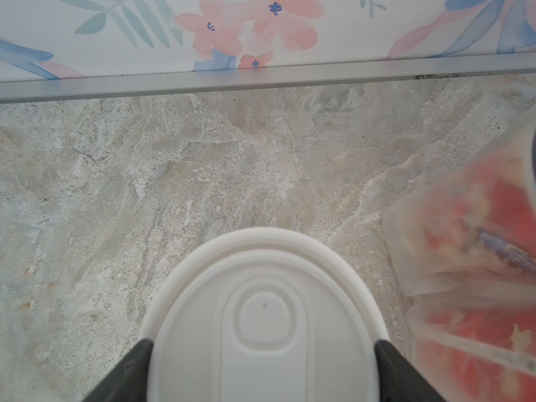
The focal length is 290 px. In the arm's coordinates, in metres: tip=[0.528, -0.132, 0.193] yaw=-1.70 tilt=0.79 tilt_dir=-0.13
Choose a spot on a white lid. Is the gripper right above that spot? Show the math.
White lid: at (263, 304)
Going straight down, the gripper lands at: (269, 350)
Offset right in the picture ~ -0.001 m
Offset up in the picture ~ 0.014 m
Picture right, in the arm's axes = (cos(yaw), sin(yaw)) = (cos(-1.70), sin(-1.70)) = (-0.129, -0.992)
Picture up, in the arm's axes = (-sin(yaw), cos(yaw)) = (0.992, -0.129)
Move = offset right * picture right + offset up * picture up = -0.001 * (-0.129, -0.992) + 0.014 * (0.992, -0.129) = (0.014, -0.001) m
New position = tip + move = (0.528, -0.132) + (0.014, -0.001) = (0.542, -0.133) m
Length of the move = sqrt(0.014**2 + (-0.001)**2) = 0.014 m
Lined up (within 0.02 m)? 0.014 < 0.02, so yes
